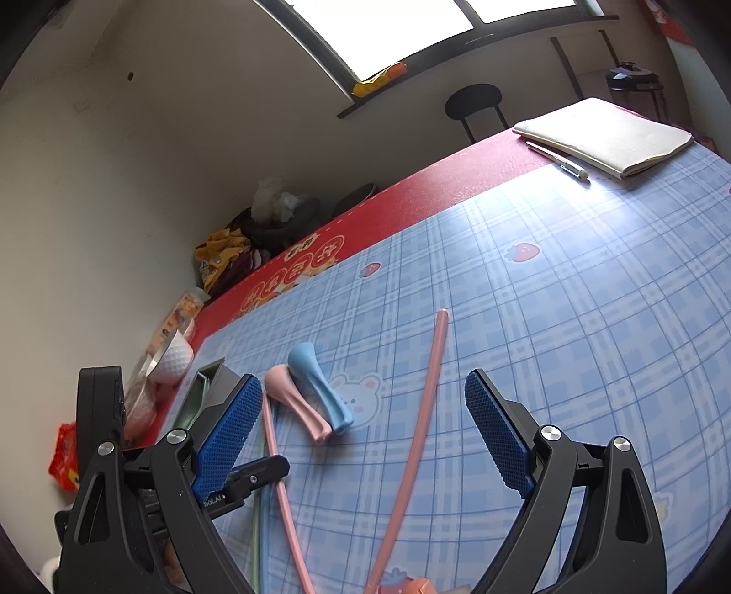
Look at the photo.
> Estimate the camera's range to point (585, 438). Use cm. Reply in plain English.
Roughly 9.2 cm from the viewpoint.
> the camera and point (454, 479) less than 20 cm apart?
yes
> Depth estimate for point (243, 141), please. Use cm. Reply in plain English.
I'd estimate 110.9 cm.
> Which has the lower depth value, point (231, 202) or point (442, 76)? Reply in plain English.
I'd say point (442, 76).
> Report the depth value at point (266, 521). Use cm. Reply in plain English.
That's 16.5 cm.
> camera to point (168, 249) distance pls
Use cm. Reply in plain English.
Approximately 98.3 cm.
